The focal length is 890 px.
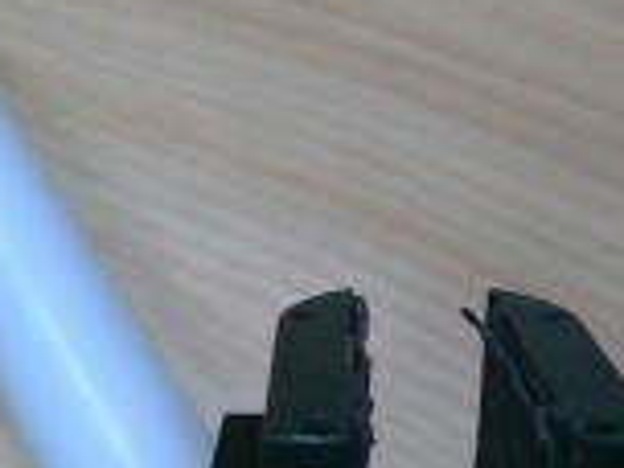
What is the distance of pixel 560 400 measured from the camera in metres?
0.079

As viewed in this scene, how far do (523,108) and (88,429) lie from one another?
107mm

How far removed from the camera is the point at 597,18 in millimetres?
198

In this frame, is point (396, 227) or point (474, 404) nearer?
point (474, 404)

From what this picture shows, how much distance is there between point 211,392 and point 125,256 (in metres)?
0.033

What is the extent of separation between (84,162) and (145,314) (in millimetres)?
39

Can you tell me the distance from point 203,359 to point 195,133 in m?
0.052

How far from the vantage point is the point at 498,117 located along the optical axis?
18.3 centimetres

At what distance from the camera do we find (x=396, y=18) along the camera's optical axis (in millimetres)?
201

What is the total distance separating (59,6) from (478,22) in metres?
0.094

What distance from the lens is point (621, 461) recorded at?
0.073 metres

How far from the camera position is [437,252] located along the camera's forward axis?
0.544 feet

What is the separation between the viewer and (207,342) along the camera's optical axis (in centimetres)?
15.8

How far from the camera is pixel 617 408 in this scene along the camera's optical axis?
0.078 metres

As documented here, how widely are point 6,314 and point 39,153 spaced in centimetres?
4.6

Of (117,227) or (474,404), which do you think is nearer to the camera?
(474,404)

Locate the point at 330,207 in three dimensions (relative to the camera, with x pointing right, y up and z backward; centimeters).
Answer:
(0.4, 0.5, -17.3)

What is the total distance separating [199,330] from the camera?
0.522 feet

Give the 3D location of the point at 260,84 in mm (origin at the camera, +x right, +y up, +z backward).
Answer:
(-11, 31, -192)

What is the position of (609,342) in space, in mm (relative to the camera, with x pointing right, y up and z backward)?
(52, -19, -153)
